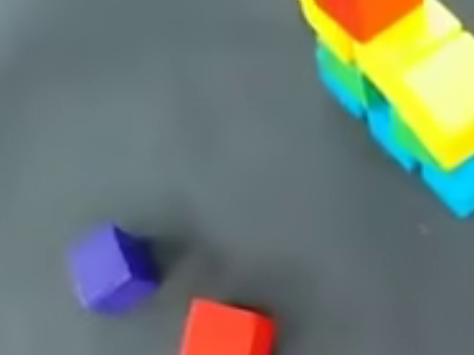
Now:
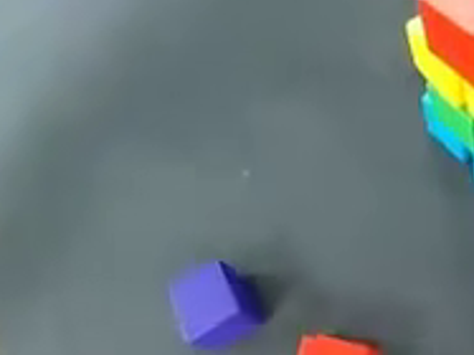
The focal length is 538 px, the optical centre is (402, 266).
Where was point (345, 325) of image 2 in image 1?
[237, 290]
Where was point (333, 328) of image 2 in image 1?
[223, 293]
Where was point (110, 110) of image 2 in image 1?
[16, 74]
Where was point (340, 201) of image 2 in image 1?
[235, 160]
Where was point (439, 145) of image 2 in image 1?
[335, 101]
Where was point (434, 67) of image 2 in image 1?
[322, 21]
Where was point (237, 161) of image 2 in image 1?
[135, 122]
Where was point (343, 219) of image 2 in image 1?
[237, 179]
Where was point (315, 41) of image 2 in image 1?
out of view
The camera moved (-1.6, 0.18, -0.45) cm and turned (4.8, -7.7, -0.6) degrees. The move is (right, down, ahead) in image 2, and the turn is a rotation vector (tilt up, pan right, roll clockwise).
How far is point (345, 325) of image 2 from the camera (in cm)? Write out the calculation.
In image 1: (237, 290)
Lens distortion: too large to triangulate
Estimated depth ≈ 25.4 cm
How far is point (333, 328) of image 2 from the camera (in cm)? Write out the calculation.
In image 1: (223, 293)
Lens distortion: too large to triangulate
Estimated depth ≈ 25.5 cm
